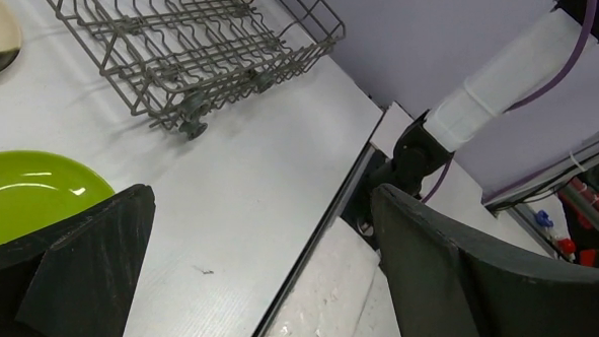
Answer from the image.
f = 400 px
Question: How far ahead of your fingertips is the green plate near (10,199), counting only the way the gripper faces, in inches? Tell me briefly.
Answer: Around 3.3 inches forward.

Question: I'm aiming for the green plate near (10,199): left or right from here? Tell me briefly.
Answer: It's left for the green plate near (10,199).

